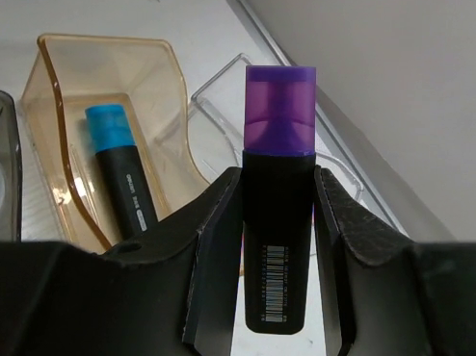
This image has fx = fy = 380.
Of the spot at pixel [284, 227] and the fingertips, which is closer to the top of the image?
the fingertips
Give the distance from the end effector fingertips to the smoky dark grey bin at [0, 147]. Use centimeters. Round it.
13 centimeters
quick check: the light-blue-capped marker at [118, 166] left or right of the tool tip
left
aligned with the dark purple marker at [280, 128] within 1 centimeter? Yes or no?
no
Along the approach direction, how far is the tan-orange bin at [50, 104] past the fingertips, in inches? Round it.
2 inches
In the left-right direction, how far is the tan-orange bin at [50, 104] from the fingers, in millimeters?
120 millimeters to the left
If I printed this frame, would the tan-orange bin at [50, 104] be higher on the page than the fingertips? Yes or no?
yes
